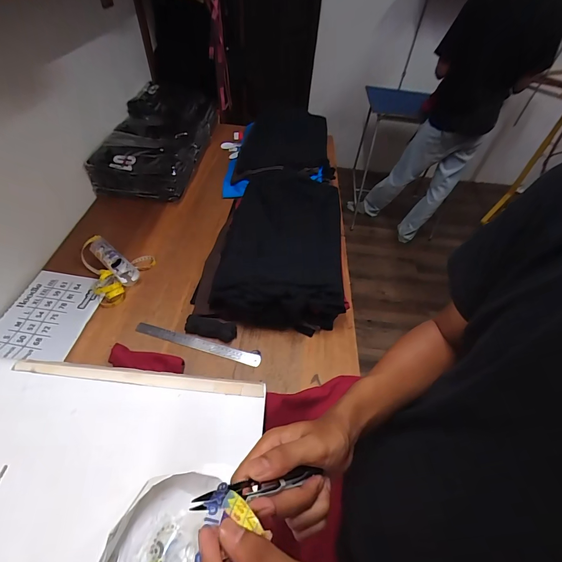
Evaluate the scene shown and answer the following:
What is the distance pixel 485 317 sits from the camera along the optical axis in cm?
29.3

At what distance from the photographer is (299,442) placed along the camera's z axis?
0.893 ft

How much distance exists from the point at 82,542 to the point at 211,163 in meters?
1.195

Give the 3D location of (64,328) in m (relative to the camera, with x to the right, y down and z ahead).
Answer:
(-0.543, 0.119, 0.782)

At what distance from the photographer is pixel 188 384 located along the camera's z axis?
550 mm

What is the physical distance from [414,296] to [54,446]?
6.533 ft

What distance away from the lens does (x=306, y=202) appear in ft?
3.354

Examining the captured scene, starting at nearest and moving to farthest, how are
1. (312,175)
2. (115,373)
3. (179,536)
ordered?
(179,536), (115,373), (312,175)

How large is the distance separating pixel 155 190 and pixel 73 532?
3.091 feet

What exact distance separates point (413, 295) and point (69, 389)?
1.959 metres

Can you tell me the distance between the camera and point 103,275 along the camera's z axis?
855mm

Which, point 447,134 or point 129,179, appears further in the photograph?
point 447,134

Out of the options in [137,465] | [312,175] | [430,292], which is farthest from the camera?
[430,292]

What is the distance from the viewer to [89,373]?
0.539m

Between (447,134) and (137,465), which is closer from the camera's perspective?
(137,465)

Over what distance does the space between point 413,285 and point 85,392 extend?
2028 millimetres

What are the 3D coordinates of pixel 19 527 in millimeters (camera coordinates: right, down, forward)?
(-341, 323, 408)

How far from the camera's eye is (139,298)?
85.5 centimetres

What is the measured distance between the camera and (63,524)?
1.364 ft

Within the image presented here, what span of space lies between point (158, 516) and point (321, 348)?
19.39 inches

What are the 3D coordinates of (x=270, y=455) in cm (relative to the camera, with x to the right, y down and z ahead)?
(-0.9, 14.4, 25.7)

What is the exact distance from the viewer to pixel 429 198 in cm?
214.0

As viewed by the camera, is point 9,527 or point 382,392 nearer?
point 382,392
